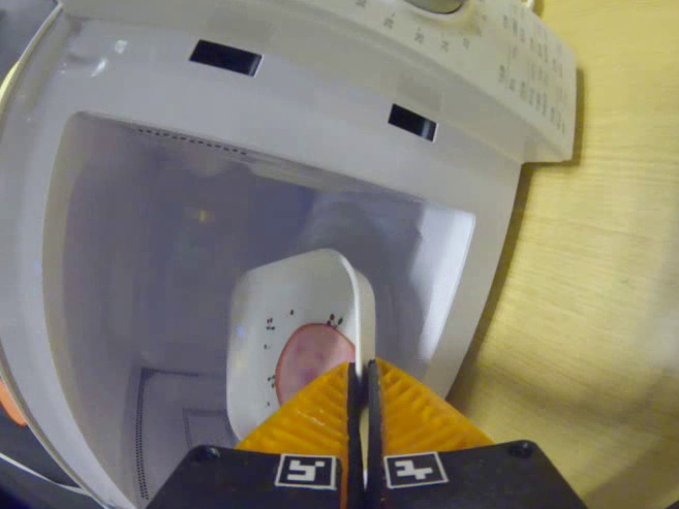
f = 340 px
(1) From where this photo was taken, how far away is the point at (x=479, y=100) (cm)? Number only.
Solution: 10.9
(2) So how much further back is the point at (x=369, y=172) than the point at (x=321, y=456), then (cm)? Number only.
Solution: 5.8
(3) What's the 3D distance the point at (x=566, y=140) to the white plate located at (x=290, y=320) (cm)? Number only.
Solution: 19.0
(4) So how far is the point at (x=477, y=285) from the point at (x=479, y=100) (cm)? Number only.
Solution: 10.9
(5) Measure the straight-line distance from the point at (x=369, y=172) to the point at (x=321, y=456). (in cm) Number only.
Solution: 11.3
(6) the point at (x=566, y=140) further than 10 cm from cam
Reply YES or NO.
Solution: YES
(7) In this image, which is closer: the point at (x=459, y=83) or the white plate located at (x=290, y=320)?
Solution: point at (x=459, y=83)
